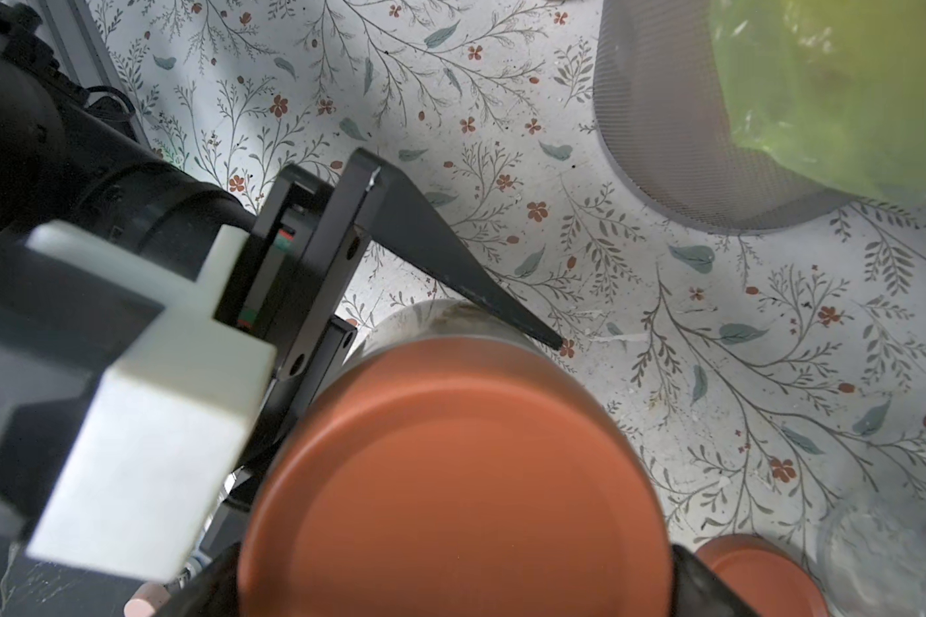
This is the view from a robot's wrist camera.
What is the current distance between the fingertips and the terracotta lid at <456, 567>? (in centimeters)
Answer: 1.5
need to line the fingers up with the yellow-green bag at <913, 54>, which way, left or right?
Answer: right
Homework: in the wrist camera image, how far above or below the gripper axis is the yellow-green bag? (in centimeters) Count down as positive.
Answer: -9.4
